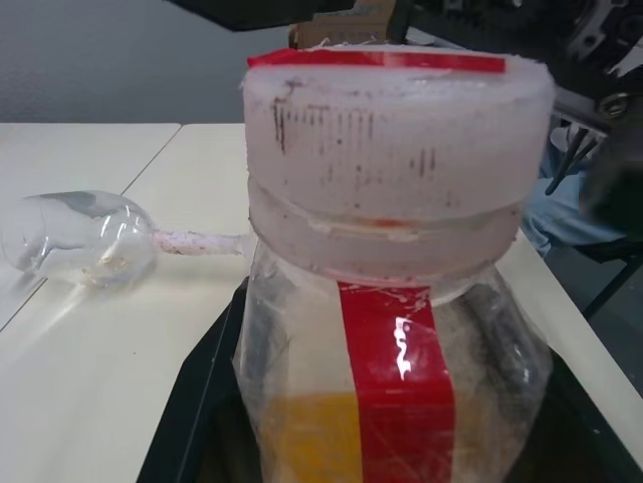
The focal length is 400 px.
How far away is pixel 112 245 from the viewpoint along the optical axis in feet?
0.90

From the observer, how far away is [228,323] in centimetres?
7.2

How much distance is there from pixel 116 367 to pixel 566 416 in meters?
0.25

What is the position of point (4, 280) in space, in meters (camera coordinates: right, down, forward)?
(-0.250, 0.030, 0.305)

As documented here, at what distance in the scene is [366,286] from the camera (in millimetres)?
61

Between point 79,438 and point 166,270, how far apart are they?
0.14m

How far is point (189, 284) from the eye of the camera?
300mm

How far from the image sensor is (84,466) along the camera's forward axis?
19.3cm

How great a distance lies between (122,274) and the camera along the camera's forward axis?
0.29m

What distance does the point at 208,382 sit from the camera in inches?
2.47

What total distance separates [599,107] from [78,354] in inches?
11.37

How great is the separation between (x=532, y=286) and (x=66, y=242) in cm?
34.0

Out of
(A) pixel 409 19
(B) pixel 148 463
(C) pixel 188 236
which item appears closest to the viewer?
(B) pixel 148 463

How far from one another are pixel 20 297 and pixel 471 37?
1.110 ft

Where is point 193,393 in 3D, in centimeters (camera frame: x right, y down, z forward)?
(-2.1, 2.4, 6.2)

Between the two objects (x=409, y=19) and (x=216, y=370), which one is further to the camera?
(x=409, y=19)

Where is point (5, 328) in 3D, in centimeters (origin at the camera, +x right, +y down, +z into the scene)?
(-21.7, 5.9, 26.5)

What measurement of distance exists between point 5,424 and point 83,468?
58 millimetres

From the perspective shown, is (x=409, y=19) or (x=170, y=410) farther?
(x=409, y=19)

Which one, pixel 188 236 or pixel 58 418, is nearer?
pixel 58 418

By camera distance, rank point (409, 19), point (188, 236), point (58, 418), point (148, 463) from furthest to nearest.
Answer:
1. point (188, 236)
2. point (58, 418)
3. point (409, 19)
4. point (148, 463)

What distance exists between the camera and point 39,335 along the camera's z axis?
260 mm

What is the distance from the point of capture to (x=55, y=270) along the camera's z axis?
27.7 centimetres
